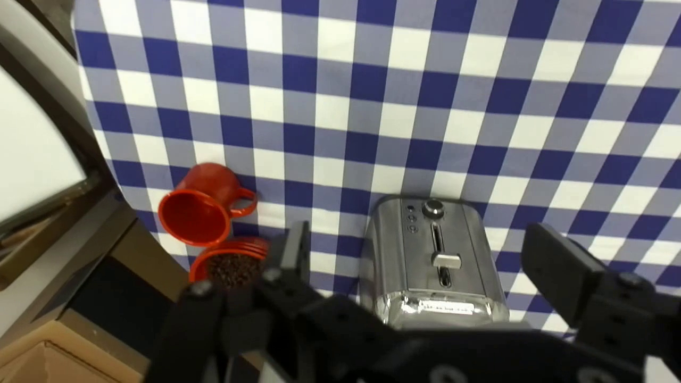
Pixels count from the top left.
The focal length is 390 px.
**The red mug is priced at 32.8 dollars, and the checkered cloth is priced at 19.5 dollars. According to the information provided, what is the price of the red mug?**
The price of the red mug is 32.8 dollars.

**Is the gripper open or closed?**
The gripper is open.

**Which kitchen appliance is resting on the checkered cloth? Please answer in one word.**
Toaster

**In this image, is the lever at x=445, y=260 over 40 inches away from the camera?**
No

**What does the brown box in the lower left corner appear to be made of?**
Brown cardboard

